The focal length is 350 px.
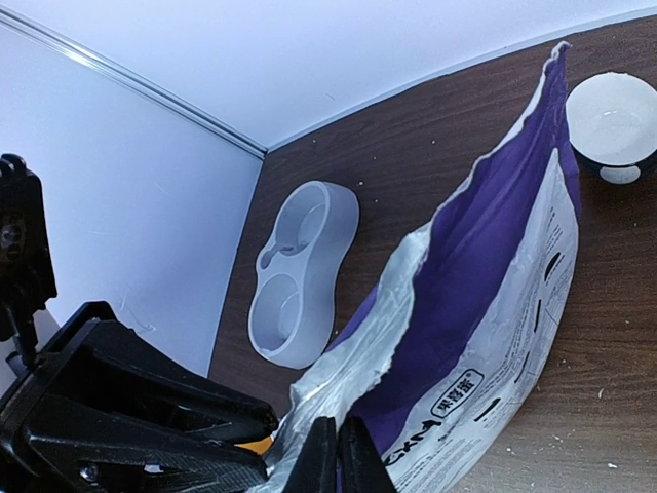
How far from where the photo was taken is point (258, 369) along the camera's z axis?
0.58 meters

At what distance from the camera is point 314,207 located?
1.908 ft

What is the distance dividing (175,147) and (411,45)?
0.57 m

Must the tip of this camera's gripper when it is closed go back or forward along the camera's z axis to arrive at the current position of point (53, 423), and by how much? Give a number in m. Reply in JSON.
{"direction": "back", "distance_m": 0.018}

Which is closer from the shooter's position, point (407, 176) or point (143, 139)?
point (407, 176)

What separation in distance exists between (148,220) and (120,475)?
0.70 metres

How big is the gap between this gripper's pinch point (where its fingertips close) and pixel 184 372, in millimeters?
59

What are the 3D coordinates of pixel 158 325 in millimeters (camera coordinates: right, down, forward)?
(-386, 178, 689)

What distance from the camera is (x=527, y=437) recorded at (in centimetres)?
25.8

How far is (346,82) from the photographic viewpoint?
61.6 cm

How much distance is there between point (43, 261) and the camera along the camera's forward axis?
0.09 meters

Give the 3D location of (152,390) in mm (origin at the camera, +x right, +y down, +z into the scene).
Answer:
(-66, 53, 108)

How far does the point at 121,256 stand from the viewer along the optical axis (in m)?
0.65

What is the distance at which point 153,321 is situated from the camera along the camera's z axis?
68.0 cm

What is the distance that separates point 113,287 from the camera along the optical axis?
627 mm

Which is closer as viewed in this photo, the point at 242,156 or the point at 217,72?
the point at 217,72

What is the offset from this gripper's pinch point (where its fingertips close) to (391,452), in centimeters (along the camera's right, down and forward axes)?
(2.1, 2.5, 2.4)

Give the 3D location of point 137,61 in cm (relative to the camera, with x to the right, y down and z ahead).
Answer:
(-44.3, -41.2, 62.3)

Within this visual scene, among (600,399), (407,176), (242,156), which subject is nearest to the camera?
(600,399)

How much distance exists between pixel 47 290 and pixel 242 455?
0.09m

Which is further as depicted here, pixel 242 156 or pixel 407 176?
pixel 242 156

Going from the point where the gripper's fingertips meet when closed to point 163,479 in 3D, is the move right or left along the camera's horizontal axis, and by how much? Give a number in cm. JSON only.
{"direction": "left", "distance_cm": 6.6}

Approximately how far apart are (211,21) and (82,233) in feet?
1.61

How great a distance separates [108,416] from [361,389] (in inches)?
3.17

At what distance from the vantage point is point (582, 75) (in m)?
0.33

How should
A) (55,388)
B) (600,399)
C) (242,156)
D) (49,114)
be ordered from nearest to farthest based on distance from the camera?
(55,388) → (600,399) → (49,114) → (242,156)

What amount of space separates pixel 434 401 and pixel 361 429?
0.177 feet
